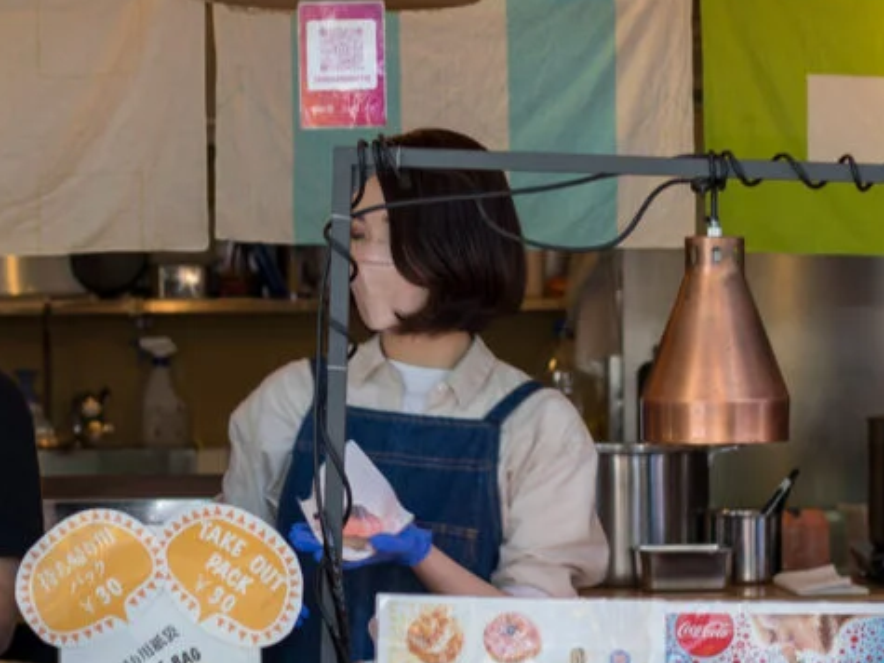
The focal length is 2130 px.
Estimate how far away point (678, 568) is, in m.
4.926
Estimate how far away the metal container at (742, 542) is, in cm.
508.6
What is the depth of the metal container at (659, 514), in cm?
518.8
